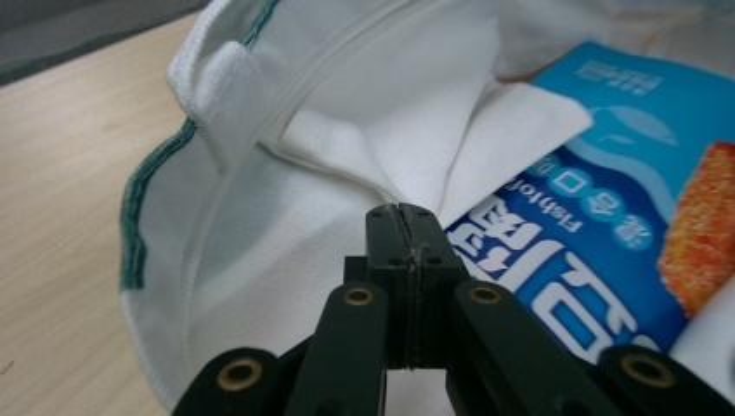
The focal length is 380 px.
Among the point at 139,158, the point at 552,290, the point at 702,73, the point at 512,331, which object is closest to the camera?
the point at 512,331

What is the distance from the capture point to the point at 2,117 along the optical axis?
268mm

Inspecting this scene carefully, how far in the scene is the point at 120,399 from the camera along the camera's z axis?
185mm

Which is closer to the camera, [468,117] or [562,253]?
[562,253]

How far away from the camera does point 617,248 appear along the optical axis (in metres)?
0.15

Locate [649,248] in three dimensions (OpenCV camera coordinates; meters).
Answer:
(0.112, 0.016, 0.148)

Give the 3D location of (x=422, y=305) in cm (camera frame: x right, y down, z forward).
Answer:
(1.1, 2.1, 7.9)

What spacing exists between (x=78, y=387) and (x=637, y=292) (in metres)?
0.26

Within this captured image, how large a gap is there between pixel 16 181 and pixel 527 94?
0.32m

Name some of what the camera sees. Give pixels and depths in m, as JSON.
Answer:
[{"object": "package", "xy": [590, 174], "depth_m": 0.160}]

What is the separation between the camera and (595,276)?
0.472ft

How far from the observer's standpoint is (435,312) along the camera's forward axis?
79 mm

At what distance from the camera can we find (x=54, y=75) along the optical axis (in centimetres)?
29.3

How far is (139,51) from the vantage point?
315mm

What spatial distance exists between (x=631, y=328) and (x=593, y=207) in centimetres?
4.8

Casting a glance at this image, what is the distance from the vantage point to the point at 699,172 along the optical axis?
0.16m

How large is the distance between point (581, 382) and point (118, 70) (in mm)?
366

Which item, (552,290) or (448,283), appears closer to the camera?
(448,283)
